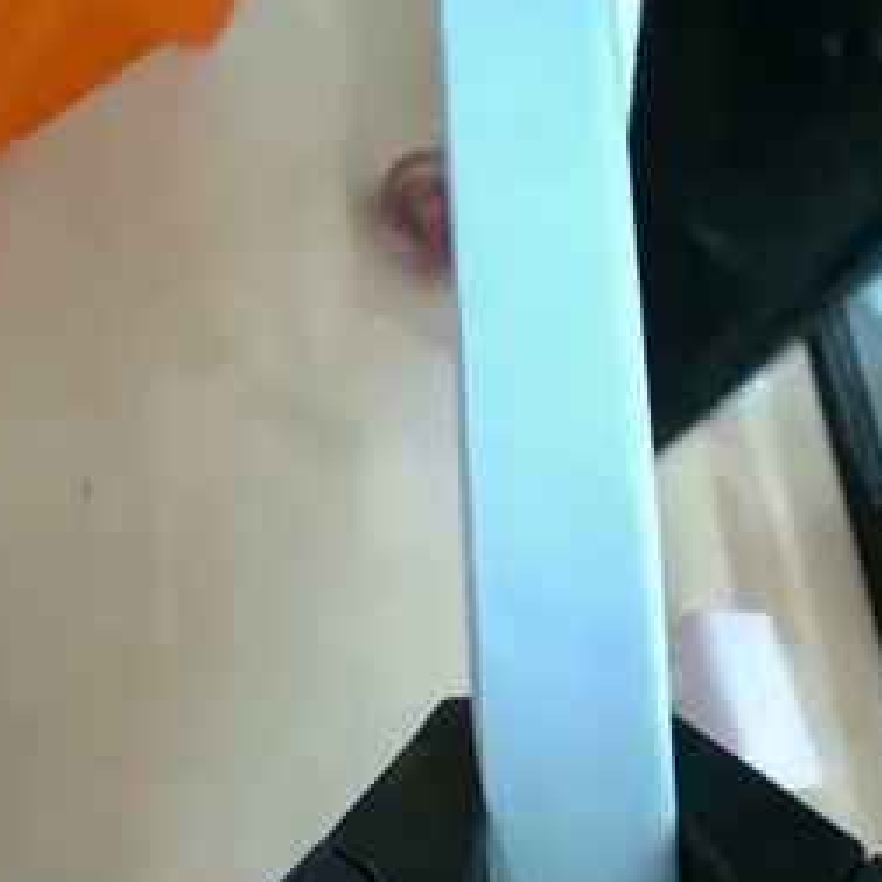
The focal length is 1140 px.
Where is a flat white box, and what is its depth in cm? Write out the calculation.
Position in the image: (551, 442)
Edge pixels: (467, 526), (655, 517)
Size in the image = √((655 − 467)² + (526 − 517)²) = 188 px
Real size ≈ 1.4 cm
Depth = focal length × real size / size in the image = 1140 × 1.4 / 188 = 8.5 cm
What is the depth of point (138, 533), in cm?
18.6
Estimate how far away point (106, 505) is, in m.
0.183
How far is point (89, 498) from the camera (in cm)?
18.1
